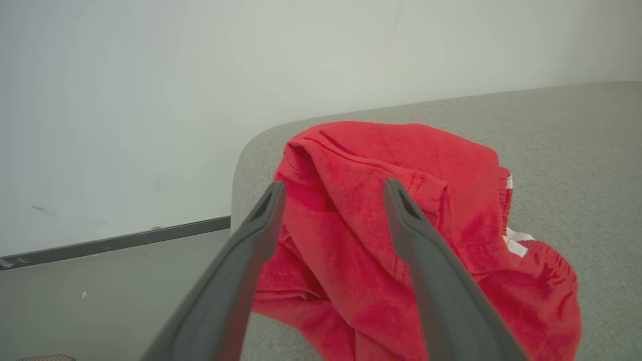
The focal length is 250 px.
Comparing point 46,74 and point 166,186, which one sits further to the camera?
point 166,186

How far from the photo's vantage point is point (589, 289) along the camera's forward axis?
202 mm

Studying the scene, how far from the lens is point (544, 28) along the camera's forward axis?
0.413 metres

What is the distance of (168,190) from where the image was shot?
0.587m

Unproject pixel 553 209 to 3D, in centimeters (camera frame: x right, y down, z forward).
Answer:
(24.5, 3.0, 25.4)

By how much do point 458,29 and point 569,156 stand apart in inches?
10.05

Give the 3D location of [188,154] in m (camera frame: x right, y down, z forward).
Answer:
(-0.280, -0.055, 0.521)

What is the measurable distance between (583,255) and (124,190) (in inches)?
30.87

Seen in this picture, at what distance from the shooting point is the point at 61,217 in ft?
1.950

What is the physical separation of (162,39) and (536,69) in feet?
2.204

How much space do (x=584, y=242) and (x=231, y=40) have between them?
0.499 metres

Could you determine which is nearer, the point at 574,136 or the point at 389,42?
the point at 574,136

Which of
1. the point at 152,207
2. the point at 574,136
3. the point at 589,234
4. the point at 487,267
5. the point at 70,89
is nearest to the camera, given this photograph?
the point at 487,267

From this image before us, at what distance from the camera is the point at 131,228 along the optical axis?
66.5 cm

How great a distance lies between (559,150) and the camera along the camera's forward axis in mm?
306

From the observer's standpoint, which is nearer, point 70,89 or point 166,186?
point 70,89

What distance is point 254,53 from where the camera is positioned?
0.392 meters

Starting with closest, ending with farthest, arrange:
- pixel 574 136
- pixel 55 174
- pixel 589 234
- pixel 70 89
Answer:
pixel 589 234
pixel 574 136
pixel 70 89
pixel 55 174

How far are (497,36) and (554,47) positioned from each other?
13.9cm

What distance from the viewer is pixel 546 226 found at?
24.3 cm

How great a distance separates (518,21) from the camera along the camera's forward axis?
400 mm

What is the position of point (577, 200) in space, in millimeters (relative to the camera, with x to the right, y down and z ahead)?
(278, 21, 260)

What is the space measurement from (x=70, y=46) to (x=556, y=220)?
66.4 centimetres
